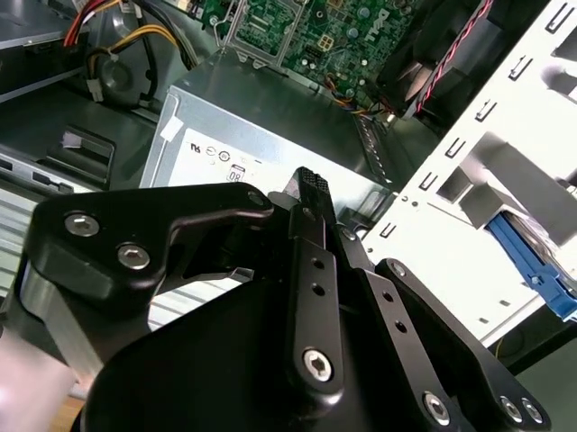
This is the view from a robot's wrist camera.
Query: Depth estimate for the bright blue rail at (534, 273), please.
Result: Depth: 0.292 metres.
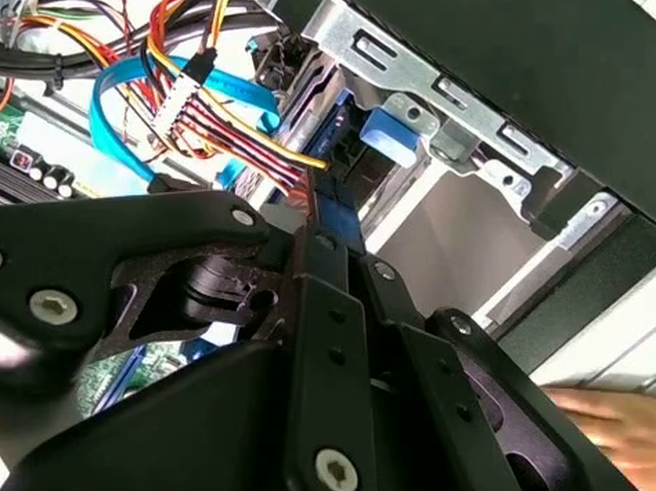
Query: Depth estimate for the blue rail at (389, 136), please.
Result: Depth: 0.155 metres.
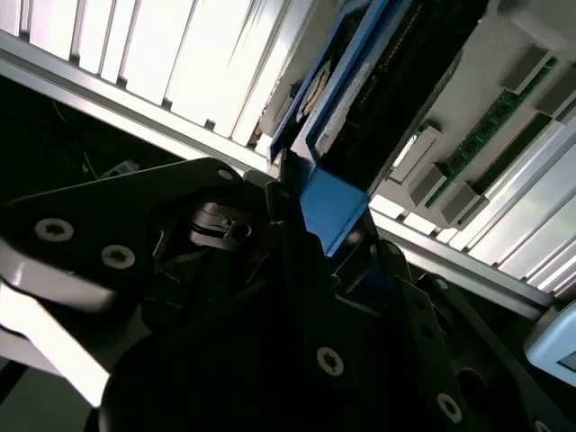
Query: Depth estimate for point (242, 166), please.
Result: Depth: 0.331 metres.
